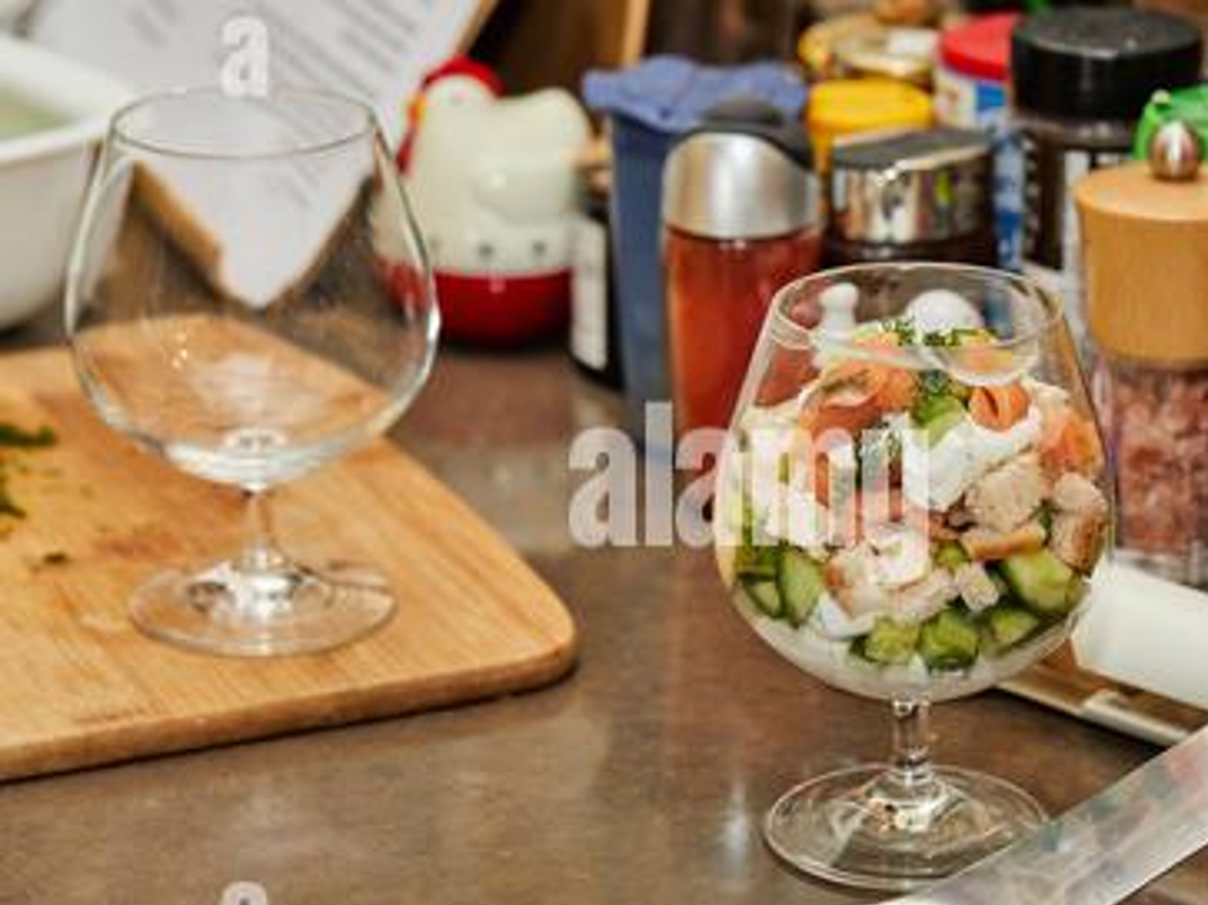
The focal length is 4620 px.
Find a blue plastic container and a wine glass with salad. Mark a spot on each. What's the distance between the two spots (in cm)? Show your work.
Blue plastic container: pixel (640, 187), depth ≈ 147.3 cm
Wine glass with salad: pixel (910, 537), depth ≈ 113.1 cm
Difference across the image ≈ 13.3 cm
Depth difference = 147.3 - 113.1 = 34.2 cm
Total distance = √(difference across the image² + depth difference²) = √(13.3² + 34.2²) = 36.7 cm
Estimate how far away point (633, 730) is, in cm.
127.4
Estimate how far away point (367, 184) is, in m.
1.31
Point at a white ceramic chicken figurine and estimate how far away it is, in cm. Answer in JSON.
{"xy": [497, 201], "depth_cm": 153.9}
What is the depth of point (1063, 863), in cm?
112.9
